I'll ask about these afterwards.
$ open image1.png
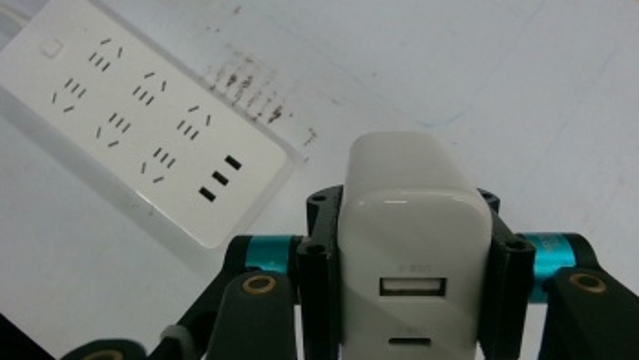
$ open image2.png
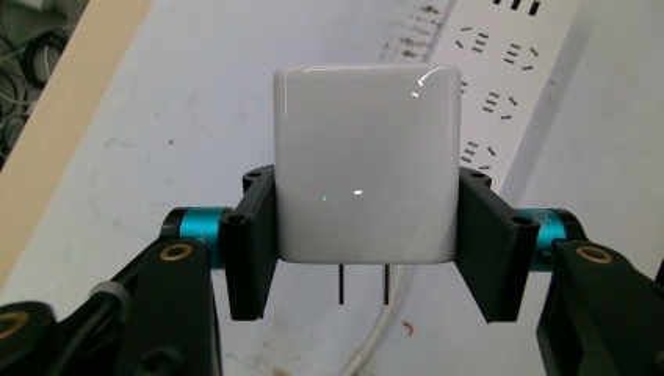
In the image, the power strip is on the right.
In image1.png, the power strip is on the left.
